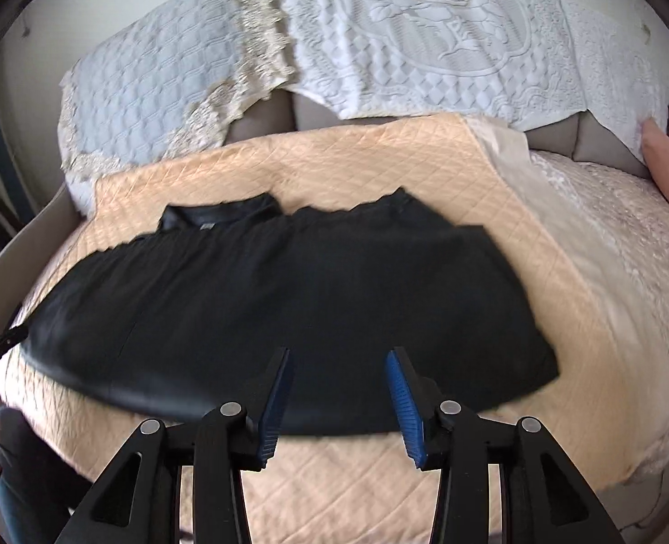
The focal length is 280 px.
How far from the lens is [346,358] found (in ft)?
0.640

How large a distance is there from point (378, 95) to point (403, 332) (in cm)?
46.6

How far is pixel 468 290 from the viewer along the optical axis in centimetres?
18.8

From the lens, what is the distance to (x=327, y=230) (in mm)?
290

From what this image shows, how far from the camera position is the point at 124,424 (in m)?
0.164

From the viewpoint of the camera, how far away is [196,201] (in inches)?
17.29

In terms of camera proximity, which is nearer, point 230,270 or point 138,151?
point 230,270

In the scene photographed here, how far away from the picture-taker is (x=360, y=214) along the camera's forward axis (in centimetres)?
30.0

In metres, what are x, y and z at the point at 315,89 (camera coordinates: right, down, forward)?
(-0.039, -0.368, 0.474)

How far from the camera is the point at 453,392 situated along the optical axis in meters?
0.146

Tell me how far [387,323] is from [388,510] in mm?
135

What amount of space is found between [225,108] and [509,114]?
0.585 m

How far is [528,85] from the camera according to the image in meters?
0.387

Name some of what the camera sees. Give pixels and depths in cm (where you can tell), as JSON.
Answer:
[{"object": "garment", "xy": [272, 308], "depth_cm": 24.2}, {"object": "white embossed throw", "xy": [430, 49]}]

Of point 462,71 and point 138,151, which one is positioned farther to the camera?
point 138,151

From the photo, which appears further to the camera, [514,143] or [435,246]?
[514,143]

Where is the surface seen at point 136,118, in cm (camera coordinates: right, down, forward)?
(-46.8, -37.2, 46.1)

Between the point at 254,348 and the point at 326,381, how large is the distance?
7.0 cm
